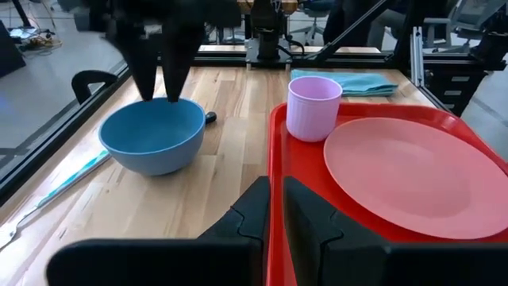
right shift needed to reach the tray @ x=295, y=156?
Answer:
yes
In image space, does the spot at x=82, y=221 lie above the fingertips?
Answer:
no
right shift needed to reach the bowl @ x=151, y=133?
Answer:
no
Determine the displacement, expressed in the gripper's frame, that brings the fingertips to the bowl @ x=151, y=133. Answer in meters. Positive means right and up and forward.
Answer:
-0.191, -0.077, 0.323
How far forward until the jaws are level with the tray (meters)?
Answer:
0.296
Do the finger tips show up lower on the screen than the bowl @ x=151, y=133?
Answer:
yes
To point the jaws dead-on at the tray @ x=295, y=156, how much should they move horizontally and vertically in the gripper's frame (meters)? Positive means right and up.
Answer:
0.055, -0.106
